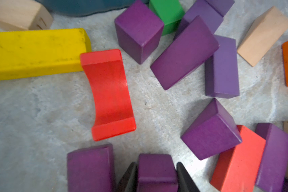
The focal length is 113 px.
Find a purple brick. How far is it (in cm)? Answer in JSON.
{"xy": [156, 181], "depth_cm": 7.5}
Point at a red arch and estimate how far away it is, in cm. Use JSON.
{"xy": [109, 94], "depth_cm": 9.2}
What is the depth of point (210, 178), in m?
0.11
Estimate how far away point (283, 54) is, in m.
0.15
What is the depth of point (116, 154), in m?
0.10
